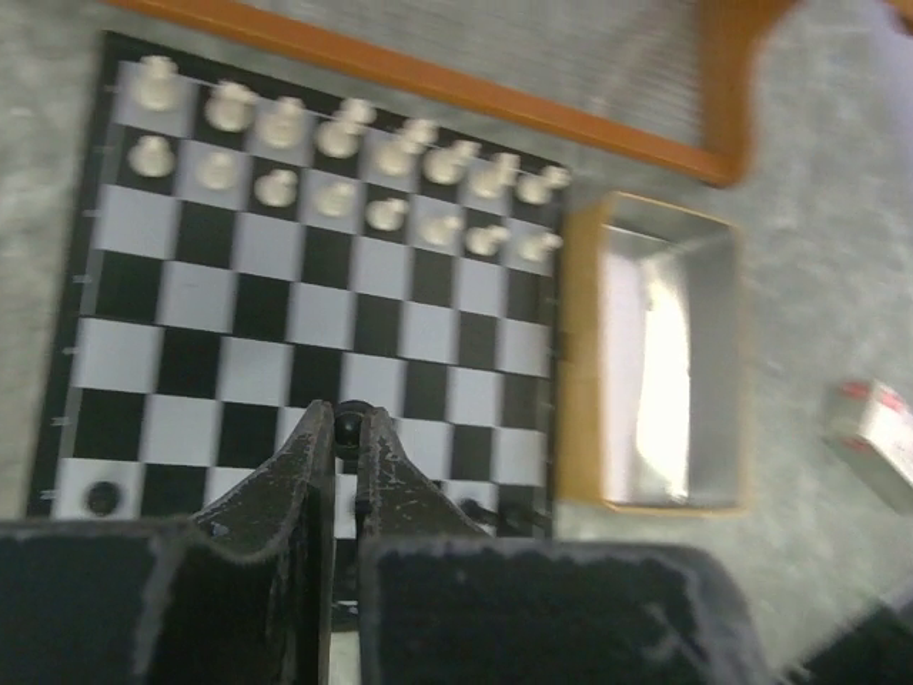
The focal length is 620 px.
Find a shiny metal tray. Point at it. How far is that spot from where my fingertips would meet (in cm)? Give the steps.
Where the fingertips would meet: at (353, 419), depth ~ 14.9 cm
Shiny metal tray: at (651, 453), depth ~ 41.4 cm
Ahead = object depth - fingertip depth = 41.4 - 14.9 = 26.5 cm
Right of the fingertips ~ 19.0 cm
Down from the fingertips ~ 5.4 cm
Straight-line distance = sqrt(ahead**2 + right**2 + down**2) = sqrt(26.5**2 + 19.0**2 + 5.4**2) = 33.1 cm
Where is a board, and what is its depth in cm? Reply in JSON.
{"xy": [248, 307], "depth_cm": 30.8}
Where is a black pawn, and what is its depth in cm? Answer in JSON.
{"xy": [106, 491], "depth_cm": 27.2}
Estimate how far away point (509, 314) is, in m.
0.369
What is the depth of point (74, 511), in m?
0.269
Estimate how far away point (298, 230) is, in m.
0.323
